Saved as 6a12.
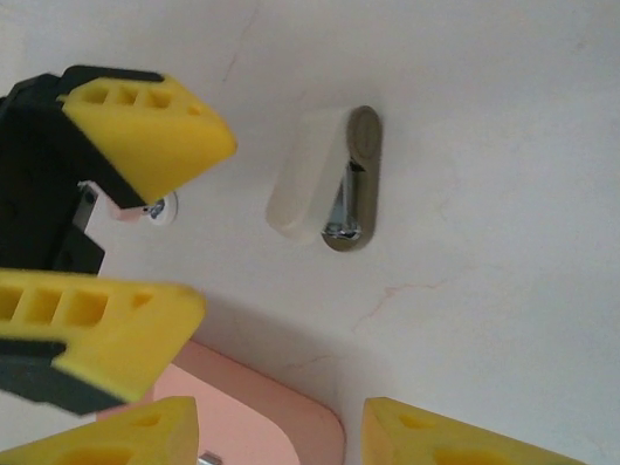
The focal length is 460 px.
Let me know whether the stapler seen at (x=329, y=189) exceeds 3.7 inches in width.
nope
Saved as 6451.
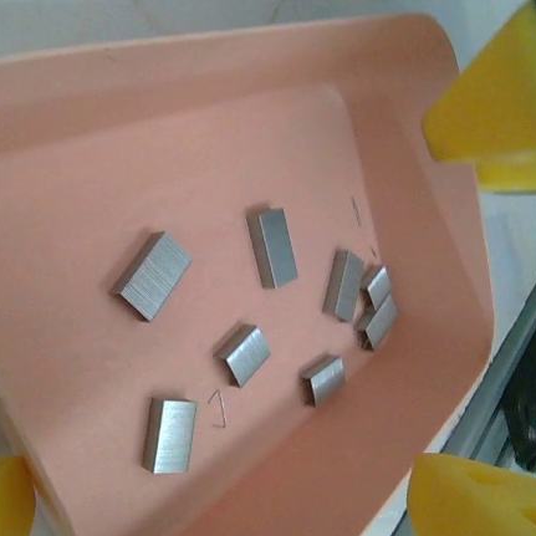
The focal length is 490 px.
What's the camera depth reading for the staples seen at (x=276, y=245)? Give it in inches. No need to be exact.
6
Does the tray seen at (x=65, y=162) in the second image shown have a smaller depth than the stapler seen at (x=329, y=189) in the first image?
yep
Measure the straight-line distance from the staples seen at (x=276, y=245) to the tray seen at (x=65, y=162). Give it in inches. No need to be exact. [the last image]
3
